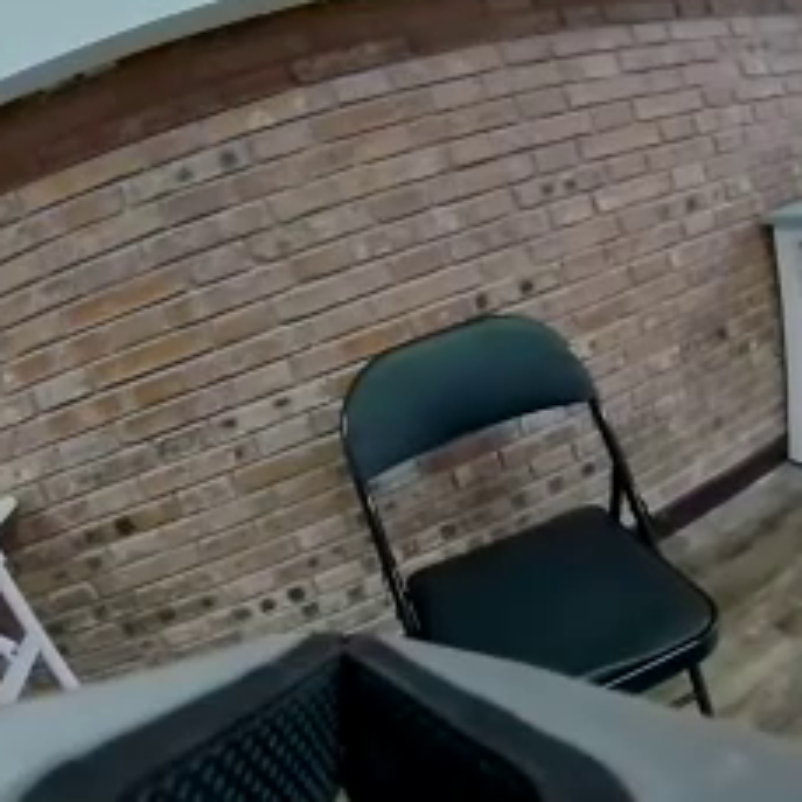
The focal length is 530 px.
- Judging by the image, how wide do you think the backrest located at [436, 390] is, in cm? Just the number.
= 16.6
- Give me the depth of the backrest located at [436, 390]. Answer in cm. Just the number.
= 88.7
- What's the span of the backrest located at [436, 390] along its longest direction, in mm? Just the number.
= 412
